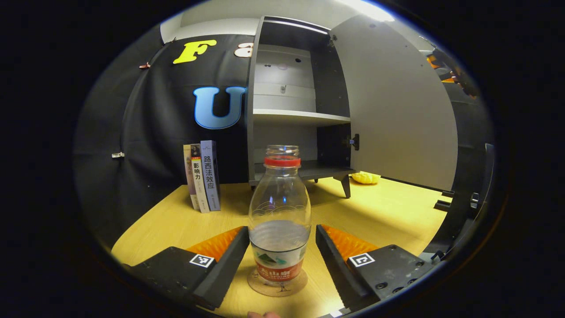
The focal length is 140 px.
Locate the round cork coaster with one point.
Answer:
(277, 285)

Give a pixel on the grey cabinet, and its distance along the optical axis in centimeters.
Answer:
(300, 106), 66.6 centimeters

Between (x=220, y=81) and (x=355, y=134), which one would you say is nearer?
(x=355, y=134)

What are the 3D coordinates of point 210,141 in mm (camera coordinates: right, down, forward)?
(-207, -60, 368)

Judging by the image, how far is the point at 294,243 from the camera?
0.372ft

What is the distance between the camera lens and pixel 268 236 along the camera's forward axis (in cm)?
11.3

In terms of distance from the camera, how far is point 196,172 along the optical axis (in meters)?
0.356

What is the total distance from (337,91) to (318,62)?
298 mm

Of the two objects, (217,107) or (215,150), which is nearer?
(215,150)

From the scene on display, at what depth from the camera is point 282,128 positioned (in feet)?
2.076

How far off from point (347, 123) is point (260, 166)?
38.0 cm

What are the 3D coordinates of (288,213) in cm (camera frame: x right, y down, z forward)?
(0.6, 5.2, 11.4)

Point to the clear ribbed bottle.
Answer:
[279,221]

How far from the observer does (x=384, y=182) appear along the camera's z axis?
65.4 cm

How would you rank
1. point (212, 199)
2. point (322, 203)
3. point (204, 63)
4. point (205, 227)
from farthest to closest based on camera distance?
point (204, 63), point (322, 203), point (212, 199), point (205, 227)

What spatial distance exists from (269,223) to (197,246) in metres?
0.073

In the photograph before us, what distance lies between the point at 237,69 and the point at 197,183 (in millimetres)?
801

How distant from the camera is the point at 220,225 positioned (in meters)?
0.330

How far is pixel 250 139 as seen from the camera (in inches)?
13.46

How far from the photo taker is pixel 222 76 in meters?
0.661
